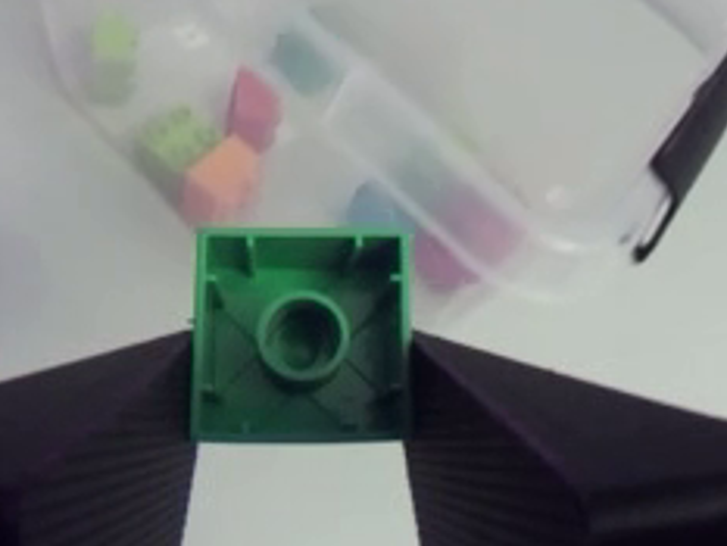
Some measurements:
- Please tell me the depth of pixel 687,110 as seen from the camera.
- 17.6 cm
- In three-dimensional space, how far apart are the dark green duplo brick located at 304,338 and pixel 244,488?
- 19.1 cm
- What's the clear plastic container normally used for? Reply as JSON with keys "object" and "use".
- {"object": "clear plastic container", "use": "storing and carrying small items"}
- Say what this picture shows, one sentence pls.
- A black gripper holds a green toy brick with its hollow underside facing the camera, with a clear plastic bin of colorful blocks behind it.
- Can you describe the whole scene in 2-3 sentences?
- Two dark gripper fingers are pinching a square green block in the foreground. Behind it, a translucent bin with a black latch or handle sits on a pale surface, with blocks in lime, orange, red, blue and pink visible in or through it. The background is hazy and out of focus.
